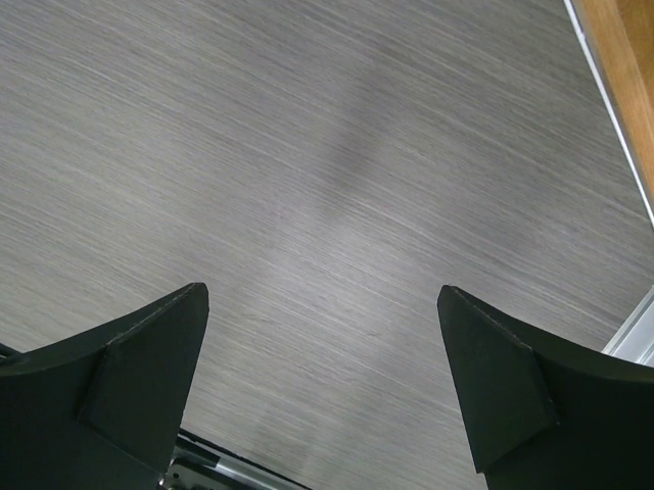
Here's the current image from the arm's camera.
Estimate the camera's range to pixel (366,376). Give it in m. Round it. 0.37 m.
Estimate depth: pixel (286,387). Give it in m. Round it. 0.38 m.
Estimate the camera's range to pixel (581,239). Give it in m. Round it. 0.33 m.
From the camera, how far is pixel (635,182), in m? Round it. 0.31 m.
Would pixel (201,292) be farther from the viewpoint than pixel (457,22)? Yes or no? No.
What's the camera depth reading for pixel (598,365), in m? Round it. 0.07 m.
